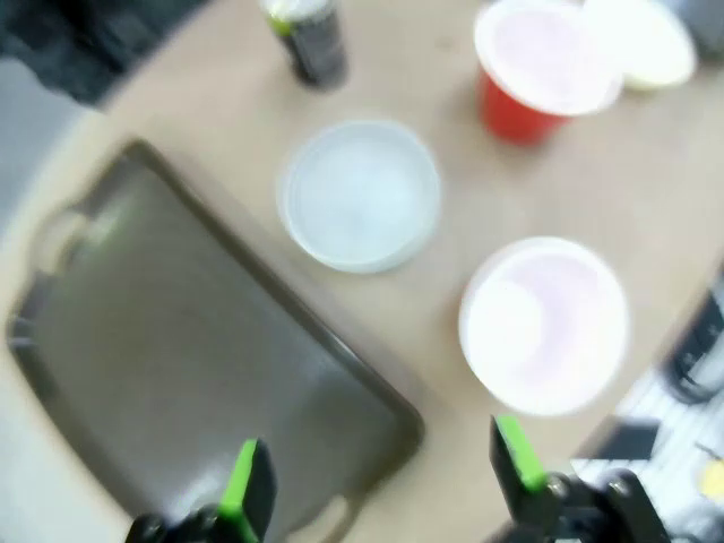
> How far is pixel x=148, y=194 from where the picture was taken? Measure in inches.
13.6 inches
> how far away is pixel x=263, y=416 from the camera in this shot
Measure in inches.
12.8 inches
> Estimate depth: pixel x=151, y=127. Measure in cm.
35.4 centimetres
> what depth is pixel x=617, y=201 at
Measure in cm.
31.5 centimetres
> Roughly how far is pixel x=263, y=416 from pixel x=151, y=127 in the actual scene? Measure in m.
0.297 metres
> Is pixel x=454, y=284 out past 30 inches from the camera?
no
